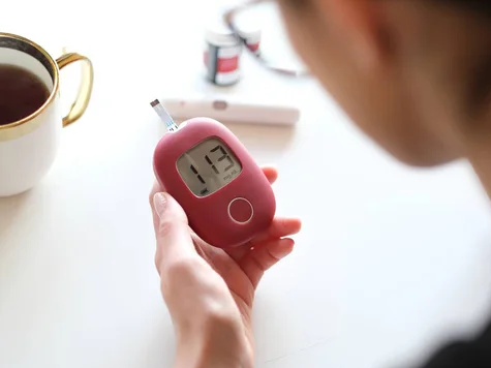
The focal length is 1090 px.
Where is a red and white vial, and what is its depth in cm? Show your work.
Position in the image: (222, 56)
Endpoints: (218, 24), (225, 85)
Span in the image = √((225 - 218)² + (85 - 24)²) = 61 px
True span ≈ 4.6 cm
Depth = focal length × true span / span in the image = 1090 × 4.6 / 61 = 82.2 cm
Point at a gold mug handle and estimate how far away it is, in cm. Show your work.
Position in the image: (83, 86)
Endpoints: (78, 119), (79, 54)
Span in the image = √((79 - 78)² + (119 - 54)²) = 65 px
True span ≈ 4.6 cm
Depth = focal length × true span / span in the image = 1090 × 4.6 / 65 = 77.1 cm
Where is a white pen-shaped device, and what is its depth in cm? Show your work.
Position in the image: (232, 111)
Endpoints: (161, 102), (299, 116)
Span in the image = √((299 - 161)² + (116 - 102)²) = 139 px
True span ≈ 10.2 cm
Depth = focal length × true span / span in the image = 1090 × 10.2 / 139 = 80.0 cm
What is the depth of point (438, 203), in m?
0.807
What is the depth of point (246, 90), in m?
0.836
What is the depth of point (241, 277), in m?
0.725
